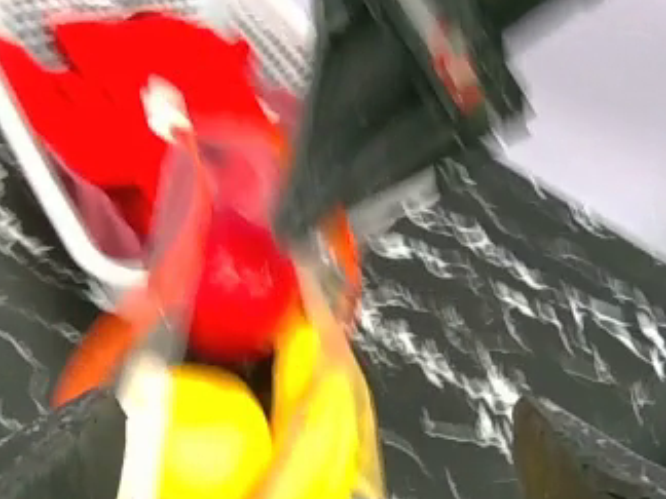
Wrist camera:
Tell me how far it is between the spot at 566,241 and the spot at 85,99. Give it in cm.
42.1 cm

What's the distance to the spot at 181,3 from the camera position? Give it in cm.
73.3 cm

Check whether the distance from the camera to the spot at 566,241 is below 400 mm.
no

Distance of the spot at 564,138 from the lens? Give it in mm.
793 mm

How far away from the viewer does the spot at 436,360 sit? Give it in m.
0.595 m

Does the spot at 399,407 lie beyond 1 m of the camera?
no

